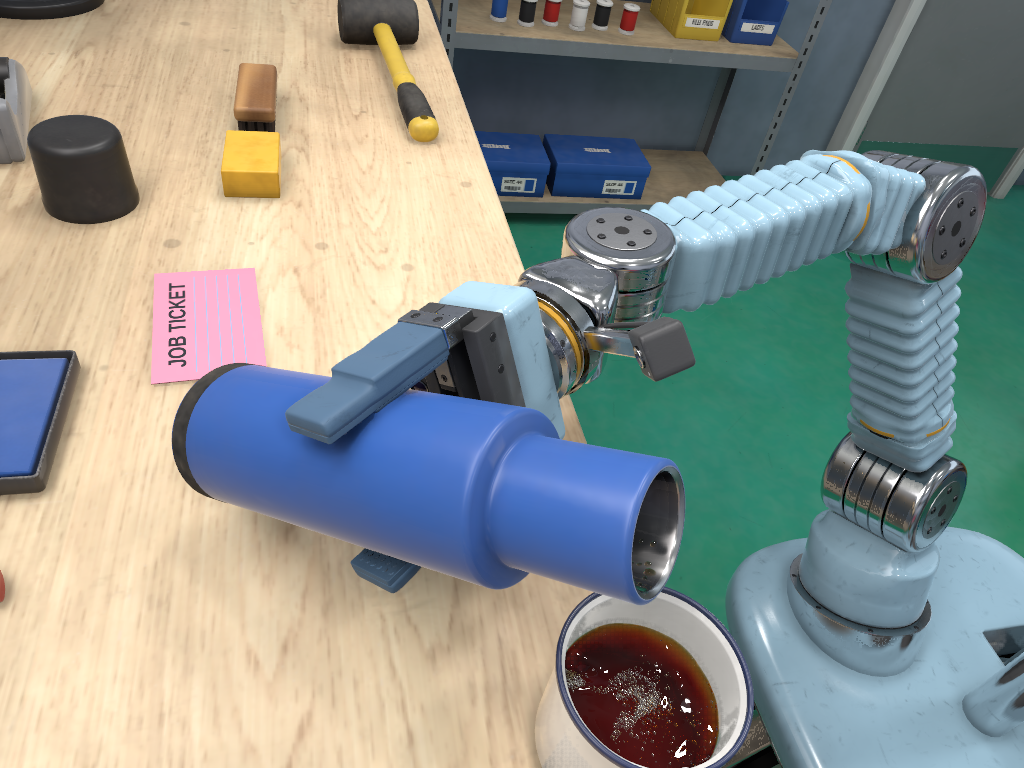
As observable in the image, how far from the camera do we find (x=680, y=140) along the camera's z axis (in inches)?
108.48

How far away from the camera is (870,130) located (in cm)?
276.9

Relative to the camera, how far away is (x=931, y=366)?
2.257 feet

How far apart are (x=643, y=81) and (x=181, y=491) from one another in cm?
248.0

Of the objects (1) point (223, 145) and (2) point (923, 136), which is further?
(2) point (923, 136)

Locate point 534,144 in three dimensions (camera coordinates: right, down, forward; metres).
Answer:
(0.073, -0.772, 2.371)

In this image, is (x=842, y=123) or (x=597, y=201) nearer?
(x=597, y=201)

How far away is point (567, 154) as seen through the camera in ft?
7.723

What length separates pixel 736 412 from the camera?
191.7cm

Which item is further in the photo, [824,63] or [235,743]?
[824,63]

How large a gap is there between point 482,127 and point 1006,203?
2.258 m

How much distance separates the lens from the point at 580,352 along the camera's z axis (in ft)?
1.312

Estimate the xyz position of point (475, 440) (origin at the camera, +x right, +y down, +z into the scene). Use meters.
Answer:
(-0.014, 0.022, 0.284)

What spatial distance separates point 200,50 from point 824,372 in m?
1.780

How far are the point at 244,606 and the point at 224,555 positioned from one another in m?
0.036

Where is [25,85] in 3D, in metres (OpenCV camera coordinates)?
(-0.485, -0.297, 0.733)

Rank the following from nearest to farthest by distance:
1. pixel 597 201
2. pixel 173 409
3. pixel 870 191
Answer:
pixel 173 409
pixel 870 191
pixel 597 201

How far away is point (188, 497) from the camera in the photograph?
17.53 inches

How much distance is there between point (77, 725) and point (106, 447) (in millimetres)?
175

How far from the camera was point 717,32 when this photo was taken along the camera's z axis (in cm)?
216.2

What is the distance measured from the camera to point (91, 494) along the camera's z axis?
43.7 centimetres

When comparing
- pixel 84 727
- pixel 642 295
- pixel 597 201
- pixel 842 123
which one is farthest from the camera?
pixel 842 123

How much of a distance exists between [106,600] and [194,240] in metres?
0.340
